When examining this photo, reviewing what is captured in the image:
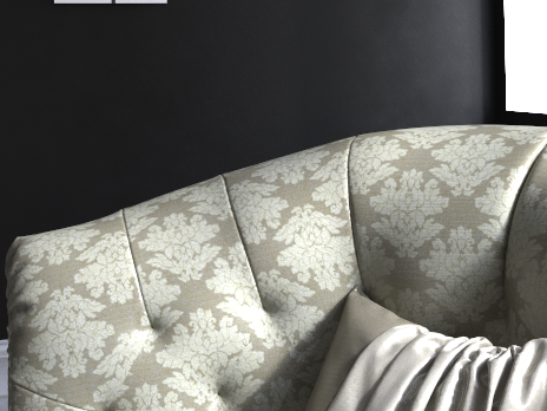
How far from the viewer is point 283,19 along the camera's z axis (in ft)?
12.5

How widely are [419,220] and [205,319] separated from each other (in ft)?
1.43

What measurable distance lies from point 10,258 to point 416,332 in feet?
2.73

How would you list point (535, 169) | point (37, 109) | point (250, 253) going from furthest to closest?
point (37, 109)
point (250, 253)
point (535, 169)

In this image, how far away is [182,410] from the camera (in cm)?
196

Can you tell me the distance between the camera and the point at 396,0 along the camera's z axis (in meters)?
3.85

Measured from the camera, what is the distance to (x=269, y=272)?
6.52ft

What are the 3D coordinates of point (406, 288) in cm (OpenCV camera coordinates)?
(24, 15, 192)

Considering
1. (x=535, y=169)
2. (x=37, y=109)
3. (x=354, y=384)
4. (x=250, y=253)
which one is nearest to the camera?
(x=354, y=384)

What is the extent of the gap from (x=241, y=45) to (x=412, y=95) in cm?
67

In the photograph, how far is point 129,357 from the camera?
6.42ft

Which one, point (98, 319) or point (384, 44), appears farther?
point (384, 44)

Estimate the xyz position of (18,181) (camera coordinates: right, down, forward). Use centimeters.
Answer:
(-92, -9, 372)

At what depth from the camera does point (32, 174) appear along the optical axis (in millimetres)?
3725

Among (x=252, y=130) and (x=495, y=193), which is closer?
(x=495, y=193)

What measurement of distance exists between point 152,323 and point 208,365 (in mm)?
131

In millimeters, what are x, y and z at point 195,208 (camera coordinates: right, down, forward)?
(-157, 6, 2084)

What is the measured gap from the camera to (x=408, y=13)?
387 cm

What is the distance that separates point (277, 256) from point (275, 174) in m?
0.19

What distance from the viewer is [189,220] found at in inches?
81.1

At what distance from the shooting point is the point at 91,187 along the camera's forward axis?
3.76 metres

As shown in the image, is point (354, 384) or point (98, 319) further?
point (98, 319)

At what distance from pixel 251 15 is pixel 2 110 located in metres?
0.96
